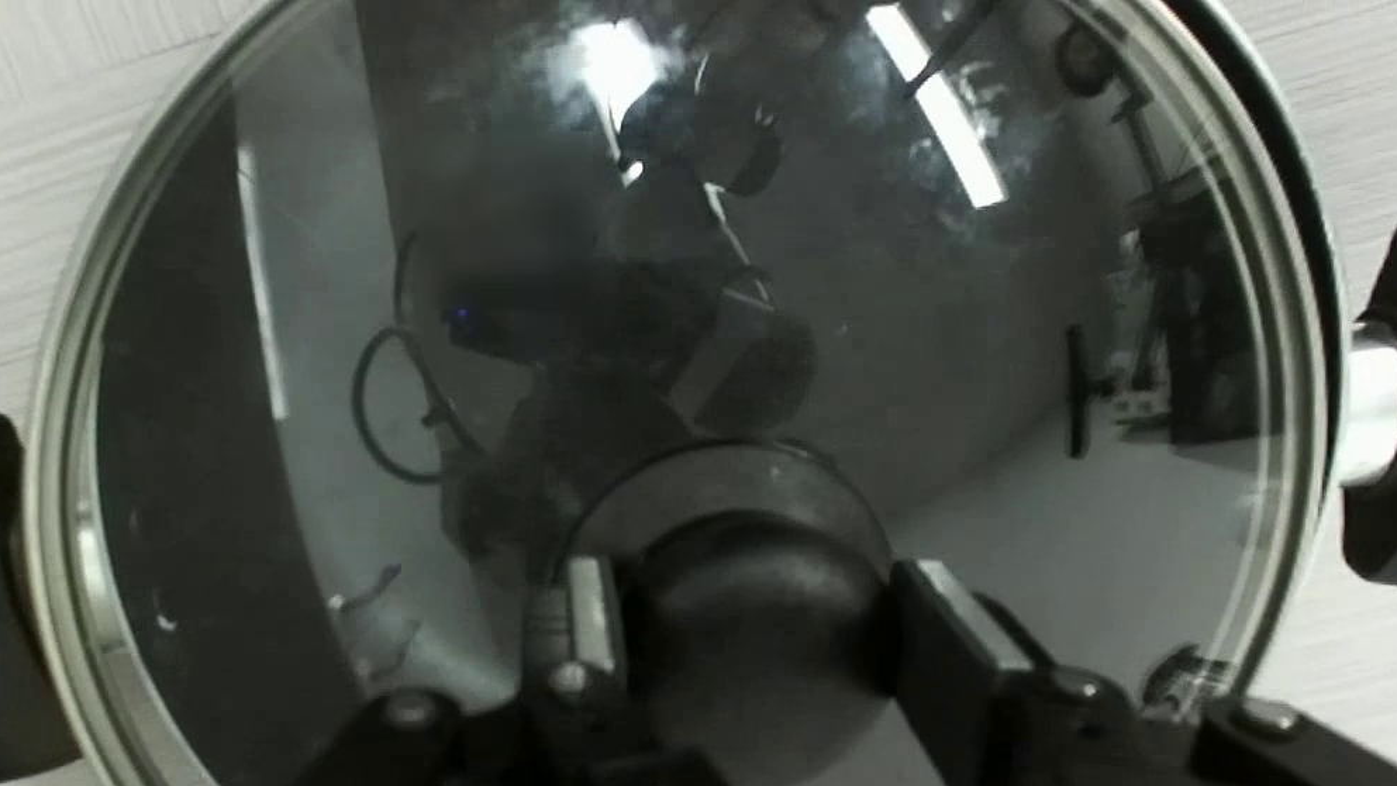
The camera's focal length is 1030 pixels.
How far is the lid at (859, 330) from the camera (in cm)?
19.5
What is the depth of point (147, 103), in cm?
27.4
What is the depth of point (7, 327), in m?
0.297
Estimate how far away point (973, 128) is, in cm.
19.2
